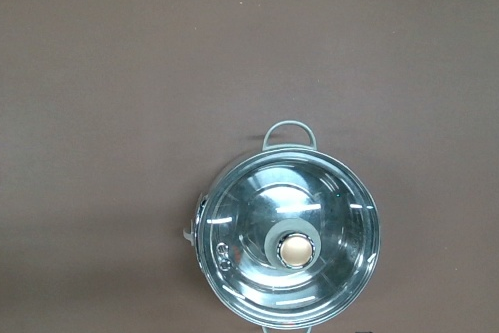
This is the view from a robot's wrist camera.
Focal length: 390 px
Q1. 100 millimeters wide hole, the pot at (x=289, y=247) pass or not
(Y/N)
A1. N.

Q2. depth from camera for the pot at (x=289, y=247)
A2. Approximately 45.3 centimeters.

